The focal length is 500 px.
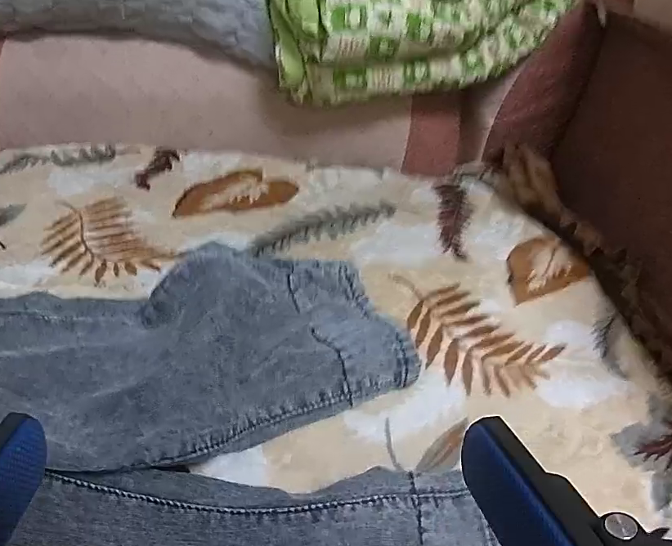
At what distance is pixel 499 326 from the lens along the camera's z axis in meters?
0.48

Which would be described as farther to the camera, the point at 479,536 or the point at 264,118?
the point at 264,118

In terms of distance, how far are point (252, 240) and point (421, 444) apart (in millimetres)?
281

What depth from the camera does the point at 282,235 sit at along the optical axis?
540 mm

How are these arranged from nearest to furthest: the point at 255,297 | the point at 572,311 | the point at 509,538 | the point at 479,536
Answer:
the point at 509,538
the point at 479,536
the point at 255,297
the point at 572,311

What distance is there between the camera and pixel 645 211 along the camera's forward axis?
22.40 inches

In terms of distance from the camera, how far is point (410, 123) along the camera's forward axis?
2.370ft

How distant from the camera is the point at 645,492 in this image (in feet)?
1.07

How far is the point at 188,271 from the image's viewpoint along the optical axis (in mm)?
375

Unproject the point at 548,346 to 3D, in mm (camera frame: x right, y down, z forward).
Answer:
(215, 72, 467)

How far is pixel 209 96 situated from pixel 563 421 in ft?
1.92

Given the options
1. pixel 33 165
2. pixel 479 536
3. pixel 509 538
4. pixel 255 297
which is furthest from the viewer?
pixel 33 165

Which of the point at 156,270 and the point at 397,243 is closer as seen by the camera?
the point at 156,270

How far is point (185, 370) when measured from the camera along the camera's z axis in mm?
313

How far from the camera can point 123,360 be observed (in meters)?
0.33

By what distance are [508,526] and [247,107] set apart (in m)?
0.66

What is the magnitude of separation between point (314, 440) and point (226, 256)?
0.513 feet

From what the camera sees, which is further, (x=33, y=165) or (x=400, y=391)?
(x=33, y=165)

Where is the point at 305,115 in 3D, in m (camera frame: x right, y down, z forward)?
(-0.039, -0.220, 0.680)

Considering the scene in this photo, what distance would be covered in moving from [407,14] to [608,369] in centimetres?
46.3

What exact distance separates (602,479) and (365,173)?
1.681 ft

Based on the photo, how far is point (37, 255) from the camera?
432 millimetres

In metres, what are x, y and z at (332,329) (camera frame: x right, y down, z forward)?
(-0.003, 0.045, 0.397)
